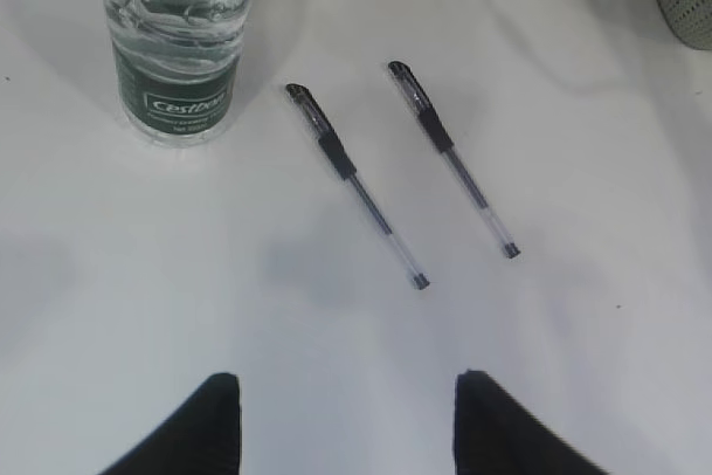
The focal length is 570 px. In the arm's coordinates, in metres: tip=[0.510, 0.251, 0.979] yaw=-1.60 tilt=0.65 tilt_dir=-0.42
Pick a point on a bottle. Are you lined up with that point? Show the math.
Bottle: at (178, 70)
Where the gripper would land if lowered vertically: (238, 402)
Offset right in the picture ~ -0.042 m
Offset up in the picture ~ 0.143 m
Picture right, in the arm's axes = (cos(yaw), sin(yaw)) = (cos(-1.60), sin(-1.60)) = (-0.029, -1.000)
Picture up, in the arm's axes = (-sin(yaw), cos(yaw)) = (1.000, -0.029)
Move = offset right * picture right + offset up * picture up = -0.042 * (-0.029, -1.000) + 0.143 * (1.000, -0.029) = (0.144, 0.038) m
Goal = tip + move = (0.510, 0.251) + (0.144, 0.038) = (0.654, 0.289) m
Distance to move = sqrt(0.144**2 + 0.038**2) = 0.149 m
Lined up (within 0.02 m)? 0.149 >= 0.02, so no
